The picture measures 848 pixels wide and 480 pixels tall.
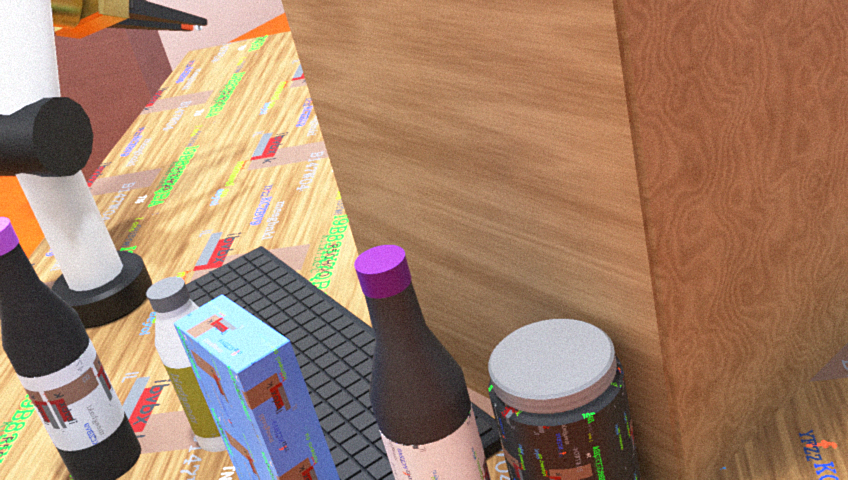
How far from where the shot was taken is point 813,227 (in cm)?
71.5

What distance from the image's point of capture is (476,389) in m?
0.843

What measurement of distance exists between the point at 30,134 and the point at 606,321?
1.915 ft

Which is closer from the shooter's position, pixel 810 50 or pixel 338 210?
pixel 810 50

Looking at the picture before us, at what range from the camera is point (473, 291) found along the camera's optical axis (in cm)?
77.0

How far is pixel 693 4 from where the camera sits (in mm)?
564

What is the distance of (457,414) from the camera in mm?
633

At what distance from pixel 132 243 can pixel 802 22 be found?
2.708 ft

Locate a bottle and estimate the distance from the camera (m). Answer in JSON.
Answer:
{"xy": [415, 380], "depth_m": 0.616}

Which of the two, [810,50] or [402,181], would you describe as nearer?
[810,50]

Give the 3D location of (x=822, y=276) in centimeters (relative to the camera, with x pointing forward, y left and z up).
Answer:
(74.2, -28.3, -2.6)

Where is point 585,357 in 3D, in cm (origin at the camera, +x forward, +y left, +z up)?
(63.9, -9.9, -7.2)

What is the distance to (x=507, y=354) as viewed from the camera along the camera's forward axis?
2.162ft

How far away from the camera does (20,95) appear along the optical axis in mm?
979

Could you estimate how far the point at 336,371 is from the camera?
34.78 inches

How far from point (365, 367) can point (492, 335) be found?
145 mm

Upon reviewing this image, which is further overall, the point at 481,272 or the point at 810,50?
the point at 481,272

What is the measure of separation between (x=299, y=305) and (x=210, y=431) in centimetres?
17.9
